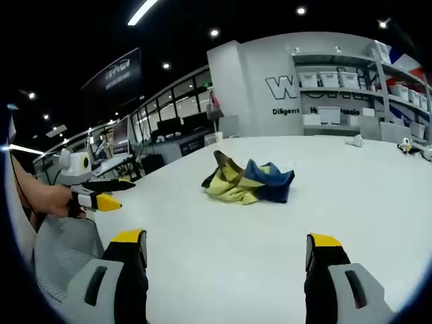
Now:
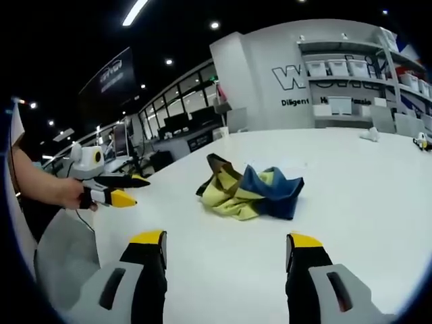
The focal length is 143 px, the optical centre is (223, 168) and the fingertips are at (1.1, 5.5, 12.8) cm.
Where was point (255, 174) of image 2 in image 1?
[256, 166]
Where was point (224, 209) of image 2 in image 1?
[229, 196]
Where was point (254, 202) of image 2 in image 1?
[255, 189]
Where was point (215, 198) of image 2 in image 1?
[220, 187]
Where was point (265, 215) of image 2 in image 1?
[264, 200]
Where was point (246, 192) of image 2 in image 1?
[248, 180]
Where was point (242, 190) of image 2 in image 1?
[246, 178]
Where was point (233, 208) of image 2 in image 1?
[237, 195]
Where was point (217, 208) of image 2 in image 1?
[221, 196]
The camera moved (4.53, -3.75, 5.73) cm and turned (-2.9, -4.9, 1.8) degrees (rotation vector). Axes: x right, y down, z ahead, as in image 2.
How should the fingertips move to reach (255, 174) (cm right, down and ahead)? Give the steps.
Match in image 1: (256, 166)
Lens distortion: small
Without the rotation = (256, 166) rotated by (2.9, 4.9, -1.8) degrees = (269, 157)
Disparity in y = 157 - 174 = -17 px
Pixels from centre = 157 - 168 = -11 px
Depth = (focal length · move down - pixels from centre · move ahead) / disparity = (143 · (-3.75) - (-11) · 5.73) / (-17) = (-536.25 - (-63.03)) / (-17) = -473.22 / (-17) = 27.8 cm
Right of the camera = (x - centre x) · depth / focal length = (255 - 223) · 27.8 / 143 = 6.2 cm
Down from the camera = (y - centre y) · depth / focal length = (174 - 168) · 27.8 / 143 = 1.2 cm
From the fingertips = (right, down, depth) - fingertips = (6.2, 1.2, 27.8) - (1.1, 5.5, 12.8) = (5.1, -4.3, 15.0) cm
Between the fingers? no
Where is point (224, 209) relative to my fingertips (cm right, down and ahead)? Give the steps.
Match in image 1: (229, 196)
Lens distortion: small
Without the rotation = (229, 196) rotated by (2.9, 4.9, -1.8) degrees = (242, 188)
Disparity in y = 188 - 209 = -21 px
Pixels from centre = 188 - 168 = 20 px
Depth = (focal length · move down - pixels from centre · move ahead) / disparity = (143 · (-3.75) - 20 · 5.73) / (-21) = (-536.25 - 114.6) / (-21) = -650.85 / (-21) = 31.0 cm
Right of the camera = (x - centre x) · depth / focal length = (224 - 223) · 31.0 / 143 = 0.2 cm
Down from the camera = (y - centre y) · depth / focal length = (209 - 168) · 31.0 / 143 = 8.9 cm
From the fingertips = (right, down, depth) - fingertips = (0.2, 8.9, 31.0) - (1.1, 5.5, 12.8) = (-0.9, 3.4, 18.2) cm
Between the fingers? no
